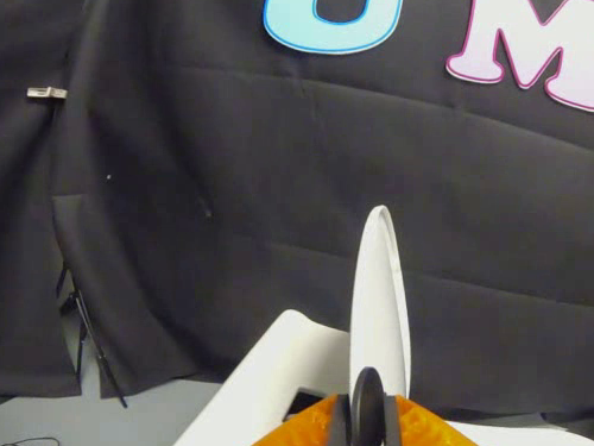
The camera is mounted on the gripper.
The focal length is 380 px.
depth from camera for the point at (523,199)
Answer: Roughly 71.4 centimeters
Seen from the camera, which is farther off, the point at (582,320) or the point at (506,14)?
Answer: The point at (582,320)
Depth estimate for the point at (283,89), please.
Answer: Roughly 78.1 centimeters
When you look at this picture and think about how far things are from the camera, which would you say is nearer, the point at (446,223) or the point at (288,286)?
Answer: The point at (446,223)
Where along the depth axis is the point at (195,1), counting from the camera?
Answer: Roughly 75.7 centimeters
How far off is the point at (195,1) from the point at (582,320)?
Answer: Roughly 135.3 centimeters
